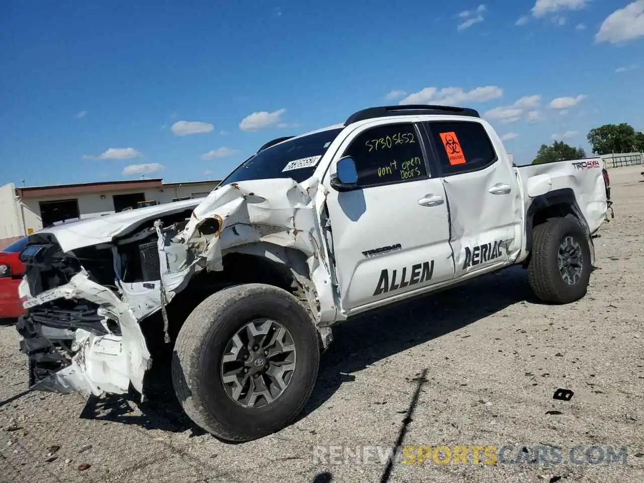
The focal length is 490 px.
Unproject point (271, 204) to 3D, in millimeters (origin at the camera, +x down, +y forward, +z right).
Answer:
(-235, 3141, -319)

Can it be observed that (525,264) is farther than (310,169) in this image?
Yes

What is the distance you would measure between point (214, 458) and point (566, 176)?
4426 mm

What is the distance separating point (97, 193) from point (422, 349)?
2535 cm

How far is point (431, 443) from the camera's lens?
2756 millimetres

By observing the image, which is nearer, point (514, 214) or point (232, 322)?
point (232, 322)

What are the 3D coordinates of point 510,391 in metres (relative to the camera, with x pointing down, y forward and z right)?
(1.00, 3.30, 1.26)

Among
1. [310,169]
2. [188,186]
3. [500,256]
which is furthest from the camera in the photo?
[188,186]

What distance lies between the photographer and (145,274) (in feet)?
9.77

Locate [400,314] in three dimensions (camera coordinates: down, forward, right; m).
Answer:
(0.83, 5.65, 0.90)

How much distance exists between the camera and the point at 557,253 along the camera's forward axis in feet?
16.1

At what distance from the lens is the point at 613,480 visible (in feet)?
7.44

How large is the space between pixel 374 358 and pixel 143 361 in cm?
215

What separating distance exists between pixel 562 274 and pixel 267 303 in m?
3.44

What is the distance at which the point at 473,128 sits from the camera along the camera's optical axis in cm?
478

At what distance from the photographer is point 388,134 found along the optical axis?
4027 millimetres

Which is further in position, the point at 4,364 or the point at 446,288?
the point at 4,364

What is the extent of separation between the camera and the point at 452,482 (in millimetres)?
2391

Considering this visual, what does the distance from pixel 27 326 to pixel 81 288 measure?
2.63ft

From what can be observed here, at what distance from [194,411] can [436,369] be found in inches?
76.2

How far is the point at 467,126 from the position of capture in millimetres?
4723

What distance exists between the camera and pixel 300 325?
3180mm

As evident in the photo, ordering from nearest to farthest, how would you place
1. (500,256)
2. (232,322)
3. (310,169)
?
(232,322) < (310,169) < (500,256)
